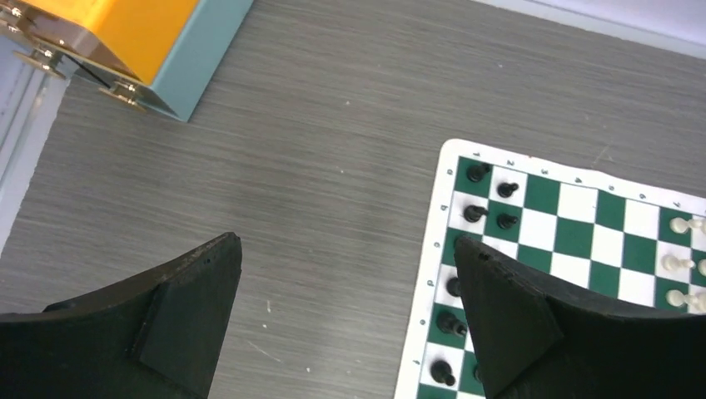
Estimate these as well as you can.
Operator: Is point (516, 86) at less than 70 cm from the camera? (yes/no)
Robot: yes
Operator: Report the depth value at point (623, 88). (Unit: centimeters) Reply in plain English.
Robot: From where the picture was taken, point (623, 88) is about 39.5 cm away.
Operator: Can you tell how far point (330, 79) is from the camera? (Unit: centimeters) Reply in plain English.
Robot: The range from the camera to point (330, 79) is 37.2 cm.
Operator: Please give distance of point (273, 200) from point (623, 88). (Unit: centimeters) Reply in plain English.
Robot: As the crow flies, point (273, 200) to point (623, 88) is 40.1 cm.
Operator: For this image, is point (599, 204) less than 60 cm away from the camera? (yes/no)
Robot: yes
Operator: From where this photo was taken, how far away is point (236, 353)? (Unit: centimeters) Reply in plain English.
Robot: Point (236, 353) has a depth from the camera of 32.2 cm.
